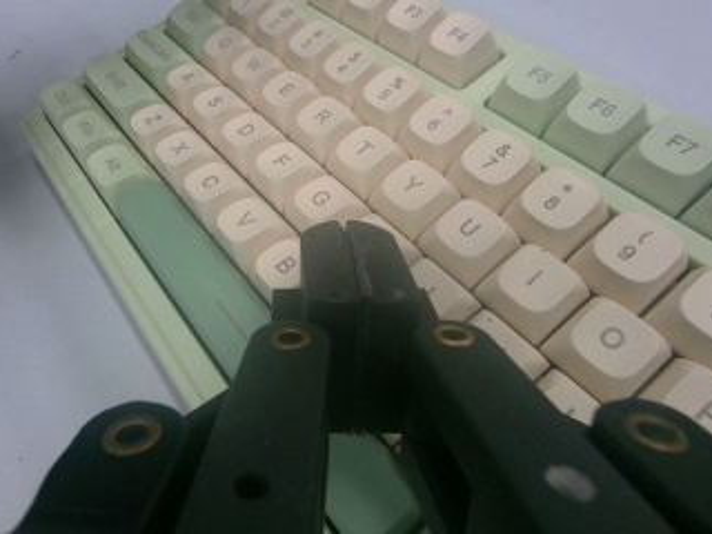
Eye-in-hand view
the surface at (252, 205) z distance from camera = 12.9 cm.
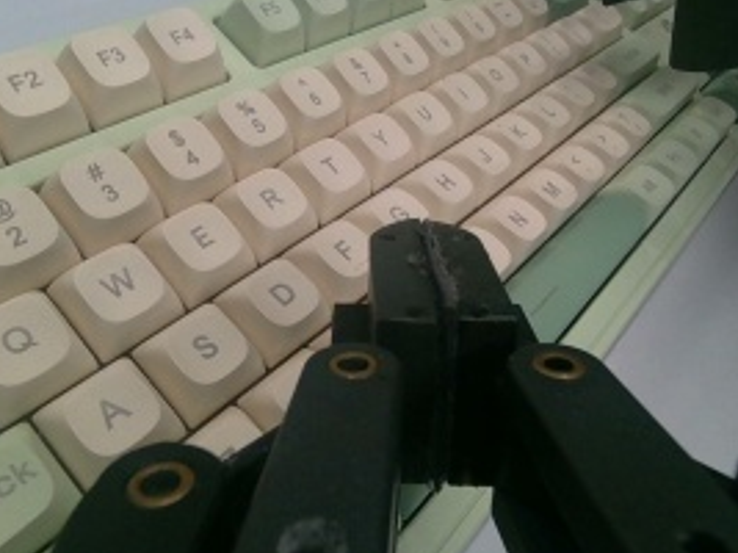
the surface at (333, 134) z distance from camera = 15.1 cm.
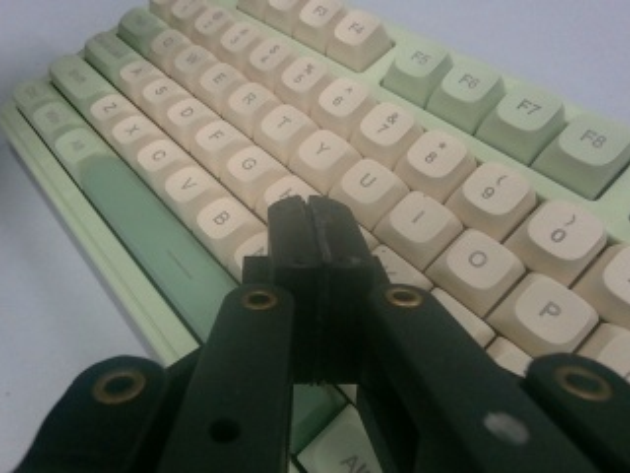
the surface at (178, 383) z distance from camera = 6.0 cm.
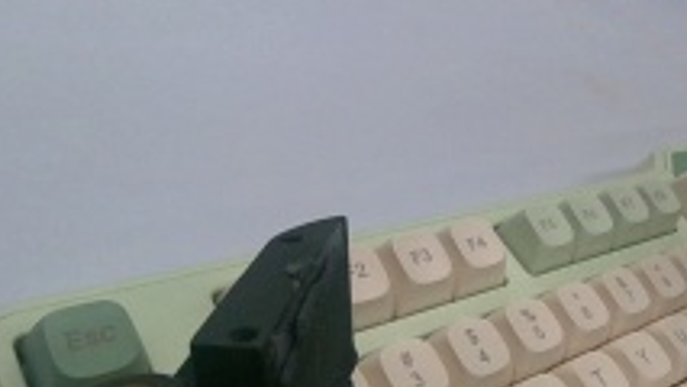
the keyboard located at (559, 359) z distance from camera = 16.7 cm.
